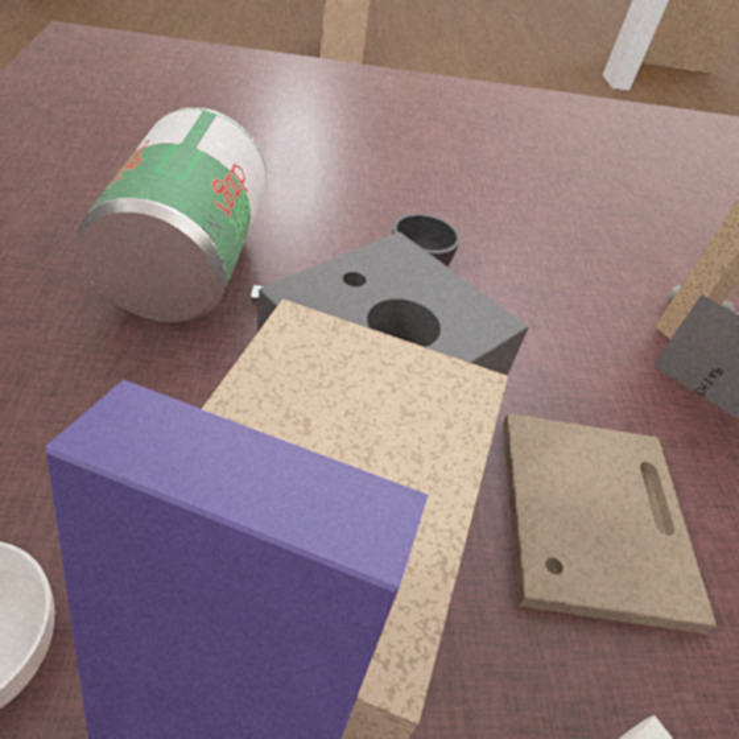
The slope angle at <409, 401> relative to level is 0 degrees.
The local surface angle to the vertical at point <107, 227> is 0 degrees.
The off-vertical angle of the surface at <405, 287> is 90 degrees.
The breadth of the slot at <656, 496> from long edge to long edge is 0.9 centimetres.
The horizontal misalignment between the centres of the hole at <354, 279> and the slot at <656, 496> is 16.3 centimetres.
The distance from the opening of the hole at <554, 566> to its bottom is 0.6 centimetres.
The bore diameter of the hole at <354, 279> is 1.1 centimetres.
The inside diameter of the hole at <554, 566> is 0.8 centimetres.
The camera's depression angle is 45 degrees.
